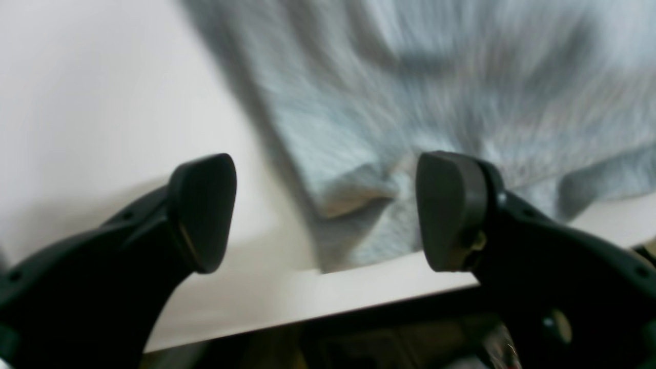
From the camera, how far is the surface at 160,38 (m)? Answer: Maybe 0.154 meters.
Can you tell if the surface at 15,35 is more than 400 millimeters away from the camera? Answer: no
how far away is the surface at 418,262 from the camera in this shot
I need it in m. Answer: Approximately 0.186 meters.
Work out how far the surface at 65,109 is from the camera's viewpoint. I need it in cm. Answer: 17.1 centimeters.
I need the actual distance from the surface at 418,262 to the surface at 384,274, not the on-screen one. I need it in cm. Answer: I'd say 2.5 centimeters.
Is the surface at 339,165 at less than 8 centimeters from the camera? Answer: no
